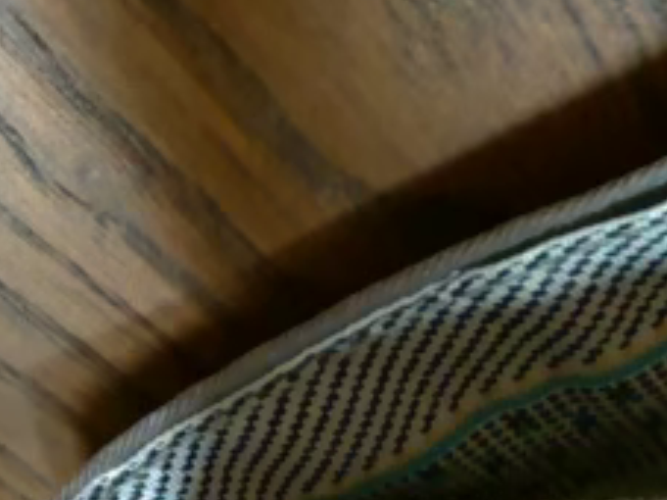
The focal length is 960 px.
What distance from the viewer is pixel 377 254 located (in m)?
0.086

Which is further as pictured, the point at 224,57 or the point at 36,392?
the point at 36,392

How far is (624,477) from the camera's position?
99 millimetres

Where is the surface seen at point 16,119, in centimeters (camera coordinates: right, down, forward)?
(-2.5, -1.0, 7.3)

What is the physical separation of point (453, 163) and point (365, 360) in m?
0.019

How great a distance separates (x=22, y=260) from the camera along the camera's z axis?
0.269 feet

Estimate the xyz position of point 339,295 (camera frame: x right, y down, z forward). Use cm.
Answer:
(0.0, 0.4, 8.9)

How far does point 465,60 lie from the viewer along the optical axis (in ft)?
0.245

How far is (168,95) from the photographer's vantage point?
2.89 inches

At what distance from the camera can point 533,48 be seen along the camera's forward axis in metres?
0.075

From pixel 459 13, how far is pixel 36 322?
0.046 m

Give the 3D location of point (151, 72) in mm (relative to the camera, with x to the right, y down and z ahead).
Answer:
(-14, -14, 72)

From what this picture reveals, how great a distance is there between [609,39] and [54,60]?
0.138 ft

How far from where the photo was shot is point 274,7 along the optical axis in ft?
0.229

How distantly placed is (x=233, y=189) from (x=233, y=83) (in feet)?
0.033

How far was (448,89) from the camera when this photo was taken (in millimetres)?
76

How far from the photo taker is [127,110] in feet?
0.242

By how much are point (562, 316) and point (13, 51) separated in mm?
50
